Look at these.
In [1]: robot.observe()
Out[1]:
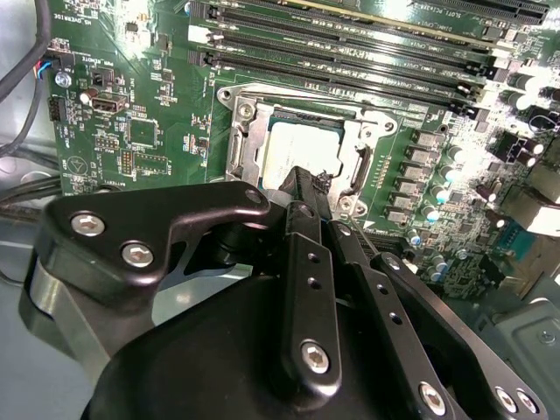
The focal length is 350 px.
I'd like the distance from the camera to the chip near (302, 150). 0.197 meters.
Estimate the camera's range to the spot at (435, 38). 0.174 meters.
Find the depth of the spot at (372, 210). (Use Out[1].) 0.226 meters.
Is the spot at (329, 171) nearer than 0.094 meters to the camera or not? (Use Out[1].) No.
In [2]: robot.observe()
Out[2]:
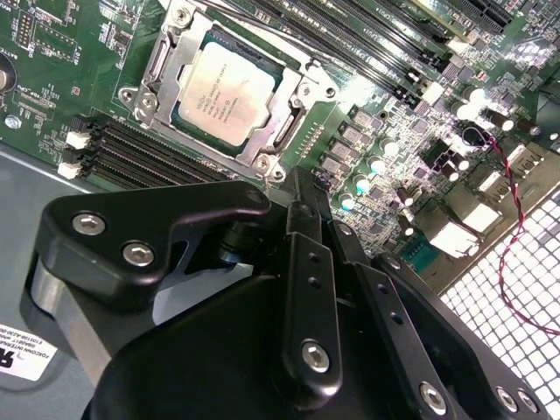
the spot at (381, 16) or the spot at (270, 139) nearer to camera The spot at (381, 16).
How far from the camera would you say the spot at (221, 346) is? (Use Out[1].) 0.066 meters.
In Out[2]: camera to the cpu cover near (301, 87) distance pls 0.177 meters.
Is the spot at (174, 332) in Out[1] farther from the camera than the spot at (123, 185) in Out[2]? No.
